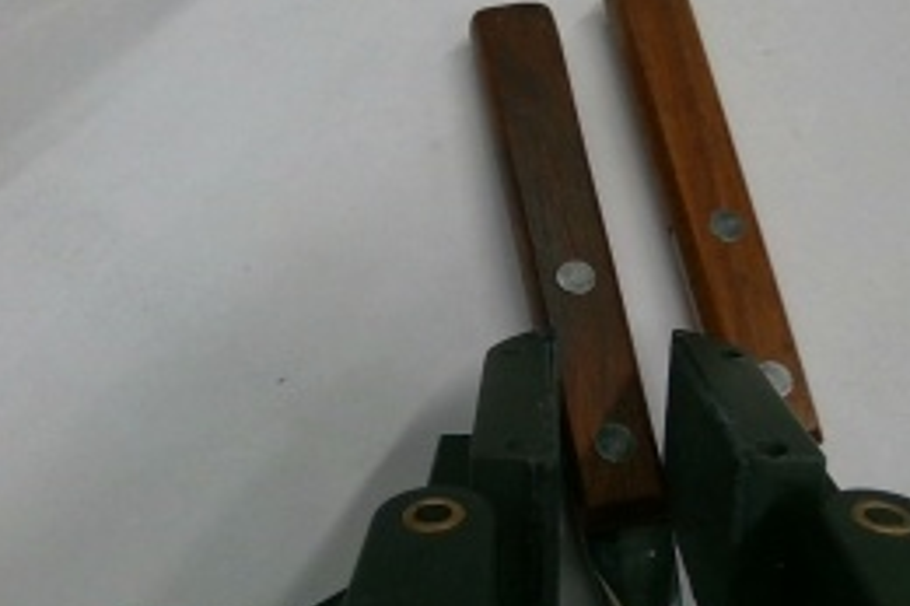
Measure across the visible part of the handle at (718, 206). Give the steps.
Physical size ~ 1.3 cm
Edges: (672, 221), (749, 197)
Size in the image = sqrt((749 - 672)**2 + (221 - 197)**2) = 81 px
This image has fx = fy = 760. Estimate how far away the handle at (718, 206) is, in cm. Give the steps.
Distance from the camera = focal length * physical size / size in the image = 760 * 1.3 / 81 = 12.2 cm
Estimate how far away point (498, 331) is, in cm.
12.3
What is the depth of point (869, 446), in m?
0.12
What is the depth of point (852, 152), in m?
0.15
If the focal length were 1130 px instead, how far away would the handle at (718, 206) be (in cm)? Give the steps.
Distance from the camera = focal length * physical size / size in the image = 1130 * 1.3 / 81 = 18.1 cm
